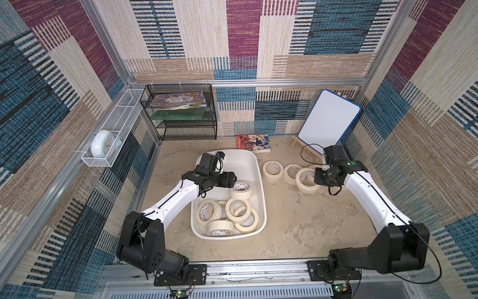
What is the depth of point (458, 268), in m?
0.59
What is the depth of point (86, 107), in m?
0.70
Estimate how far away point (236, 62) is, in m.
0.90
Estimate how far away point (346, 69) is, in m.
0.95
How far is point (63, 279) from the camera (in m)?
0.60
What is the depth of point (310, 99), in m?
1.08
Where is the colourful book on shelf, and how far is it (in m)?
(191, 99), 0.877 m
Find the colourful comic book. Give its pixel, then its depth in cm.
(262, 142), 118.3 cm
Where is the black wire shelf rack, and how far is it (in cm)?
(185, 112), 101.8 cm
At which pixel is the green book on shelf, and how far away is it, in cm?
(187, 113), 101.7 cm
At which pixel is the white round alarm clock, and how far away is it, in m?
(104, 143), 0.634 m
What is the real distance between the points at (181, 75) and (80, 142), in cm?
52.3
